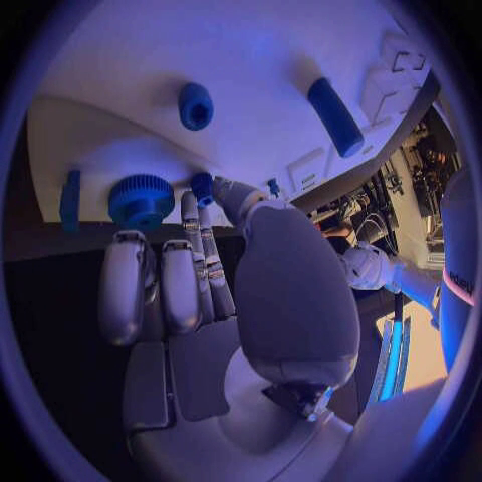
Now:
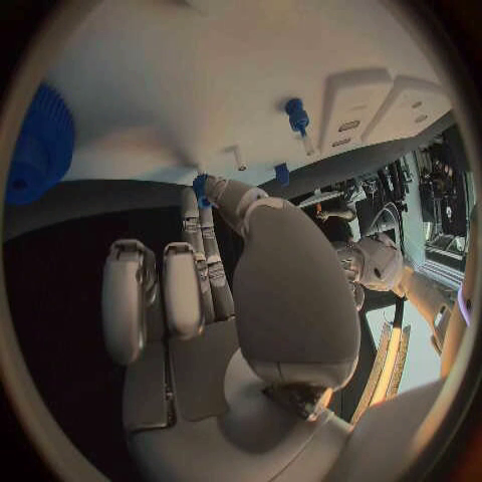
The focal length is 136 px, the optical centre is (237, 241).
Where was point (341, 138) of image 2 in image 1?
[308, 183]
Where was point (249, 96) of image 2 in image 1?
[248, 184]
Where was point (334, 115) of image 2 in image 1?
[296, 178]
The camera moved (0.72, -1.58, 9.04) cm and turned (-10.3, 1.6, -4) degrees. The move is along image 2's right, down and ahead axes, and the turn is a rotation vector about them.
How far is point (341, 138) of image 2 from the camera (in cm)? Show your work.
Same point in image 1: (308, 183)
Lens distortion: too large to triangulate
Depth: about 11.1 cm
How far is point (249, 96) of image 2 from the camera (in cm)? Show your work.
Same point in image 1: (248, 184)
Lens distortion: too large to triangulate
Depth: about 6.5 cm
